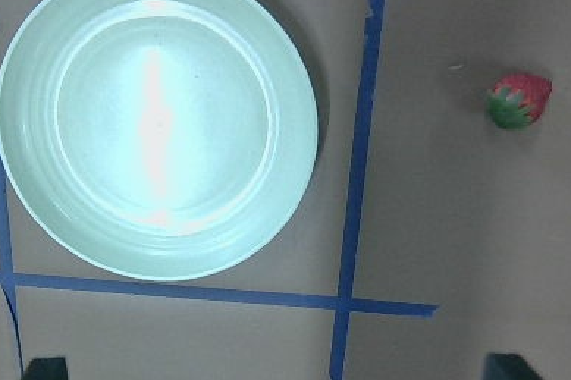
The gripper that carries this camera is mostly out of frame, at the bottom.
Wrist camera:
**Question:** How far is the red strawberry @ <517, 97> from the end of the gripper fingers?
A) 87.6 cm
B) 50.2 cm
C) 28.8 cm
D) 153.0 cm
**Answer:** C

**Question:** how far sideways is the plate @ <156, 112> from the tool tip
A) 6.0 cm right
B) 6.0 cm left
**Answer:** B

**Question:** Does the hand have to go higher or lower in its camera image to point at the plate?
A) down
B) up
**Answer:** B

